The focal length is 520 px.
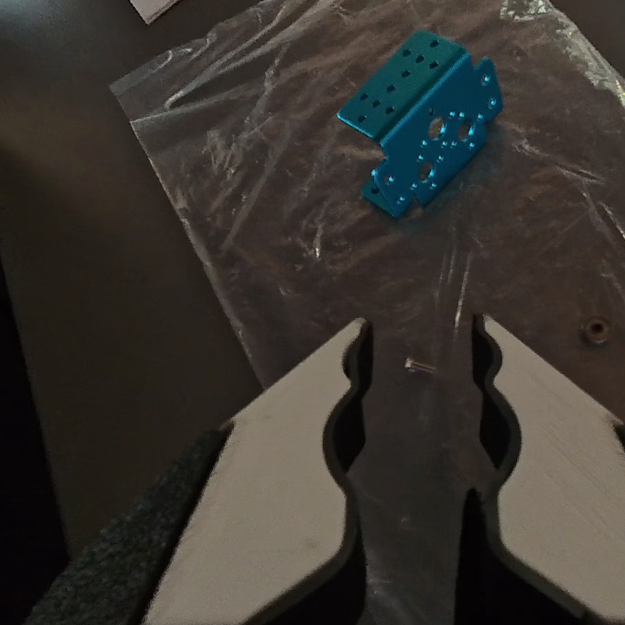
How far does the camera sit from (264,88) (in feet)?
0.825

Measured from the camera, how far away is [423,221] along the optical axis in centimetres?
19.7

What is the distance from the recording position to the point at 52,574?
0.203m

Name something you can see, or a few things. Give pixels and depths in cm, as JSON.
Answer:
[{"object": "small dark nut", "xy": [593, 330], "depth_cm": 15.5}, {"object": "small silver screw", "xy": [416, 365], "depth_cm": 17.8}, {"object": "blue perforated metal bracket", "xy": [427, 125], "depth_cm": 17.9}]

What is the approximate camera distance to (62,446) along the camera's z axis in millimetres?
227

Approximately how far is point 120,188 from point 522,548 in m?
0.244

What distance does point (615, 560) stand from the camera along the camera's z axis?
0.059m

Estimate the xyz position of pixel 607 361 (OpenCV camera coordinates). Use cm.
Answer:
(9.6, 1.6, 15.1)

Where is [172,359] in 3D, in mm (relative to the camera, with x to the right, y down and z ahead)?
(-51, 20, 221)

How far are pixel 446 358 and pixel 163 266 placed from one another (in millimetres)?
128

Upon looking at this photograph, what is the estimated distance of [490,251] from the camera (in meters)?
0.182

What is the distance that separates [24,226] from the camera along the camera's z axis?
280 millimetres

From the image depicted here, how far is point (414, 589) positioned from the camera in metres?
0.152
